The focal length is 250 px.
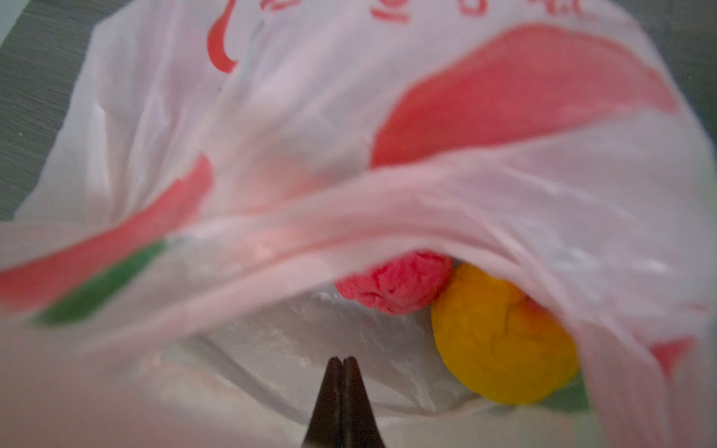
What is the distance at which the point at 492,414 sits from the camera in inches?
6.22

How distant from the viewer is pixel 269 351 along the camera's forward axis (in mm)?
180

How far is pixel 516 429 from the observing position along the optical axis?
6.10 inches

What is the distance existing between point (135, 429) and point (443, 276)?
0.775ft

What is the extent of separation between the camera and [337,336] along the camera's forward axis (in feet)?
0.579

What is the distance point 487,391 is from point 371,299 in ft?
0.252

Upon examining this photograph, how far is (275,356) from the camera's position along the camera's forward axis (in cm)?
17.8

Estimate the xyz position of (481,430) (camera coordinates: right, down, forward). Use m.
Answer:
(0.084, 0.120, 0.157)

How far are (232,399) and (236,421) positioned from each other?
0.53 inches

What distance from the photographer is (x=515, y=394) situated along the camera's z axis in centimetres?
13.4

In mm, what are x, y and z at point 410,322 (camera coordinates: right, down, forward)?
(44, 62, 174)

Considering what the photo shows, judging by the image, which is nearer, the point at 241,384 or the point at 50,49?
the point at 241,384

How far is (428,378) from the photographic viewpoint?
0.166 meters

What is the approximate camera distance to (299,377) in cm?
17.4

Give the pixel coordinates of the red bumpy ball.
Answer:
(396, 282)

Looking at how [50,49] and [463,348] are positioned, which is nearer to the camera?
[463,348]

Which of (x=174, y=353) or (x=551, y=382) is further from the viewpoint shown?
(x=174, y=353)

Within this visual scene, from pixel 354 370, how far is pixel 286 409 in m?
0.121

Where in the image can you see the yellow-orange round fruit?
[501,336]
